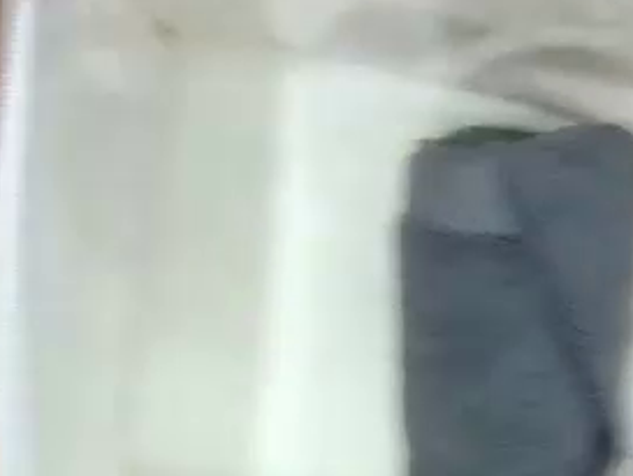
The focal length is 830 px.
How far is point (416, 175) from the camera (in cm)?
25.1
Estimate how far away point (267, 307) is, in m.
0.312
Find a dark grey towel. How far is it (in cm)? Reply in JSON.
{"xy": [511, 358], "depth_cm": 24.6}
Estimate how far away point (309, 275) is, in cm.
30.8
